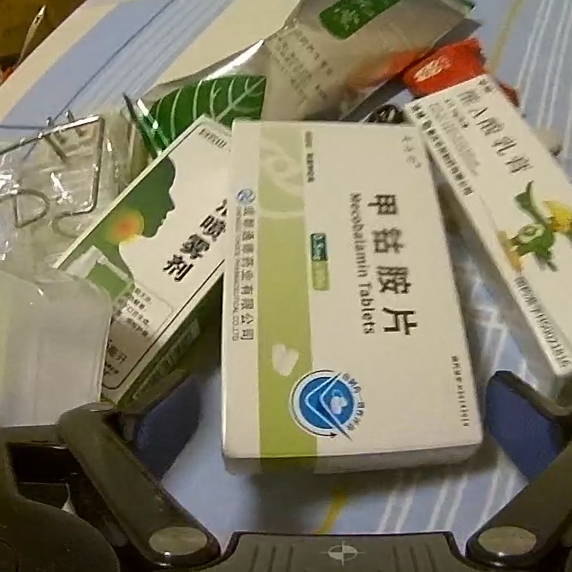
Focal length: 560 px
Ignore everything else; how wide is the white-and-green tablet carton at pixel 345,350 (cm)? Looks like 7.0 centimetres.
